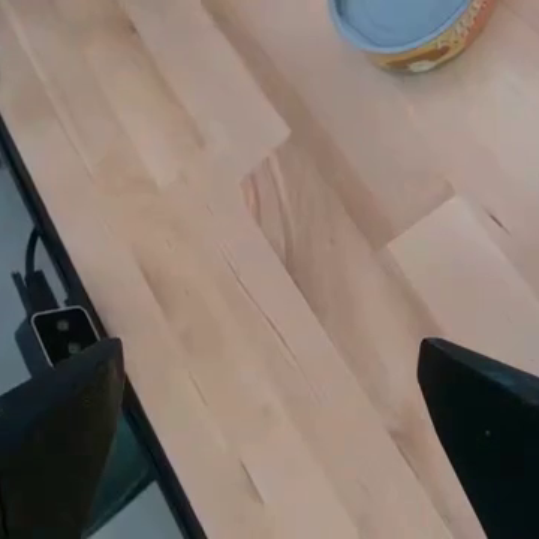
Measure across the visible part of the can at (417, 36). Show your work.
True size ≈ 5.6 cm
Edges: (345, 36), (476, 36)
Apparent size = 476 − 345 = 131 px
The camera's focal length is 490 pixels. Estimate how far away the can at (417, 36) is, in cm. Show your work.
Depth = focal length × true size / apparent size = 490 × 5.6 / 131 = 20.9 cm
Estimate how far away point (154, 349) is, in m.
0.327
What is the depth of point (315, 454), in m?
0.266
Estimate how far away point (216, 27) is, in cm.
28.3
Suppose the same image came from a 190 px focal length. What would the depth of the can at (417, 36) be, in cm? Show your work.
Depth = focal length × true size / apparent size = 190 × 5.6 / 131 = 8.1 cm
